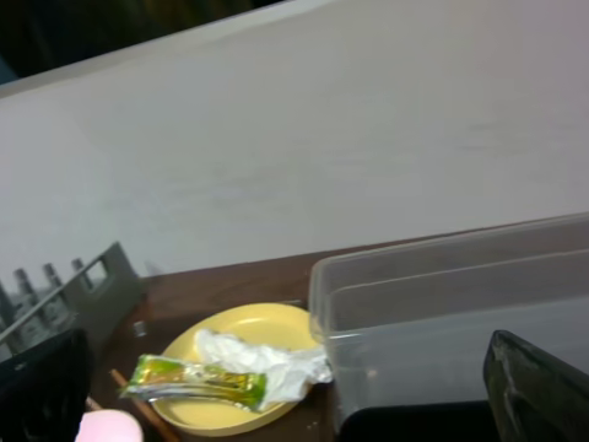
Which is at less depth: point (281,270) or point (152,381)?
I'd say point (152,381).
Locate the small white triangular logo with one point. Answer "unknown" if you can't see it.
unknown
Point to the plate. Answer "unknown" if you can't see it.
(239,322)
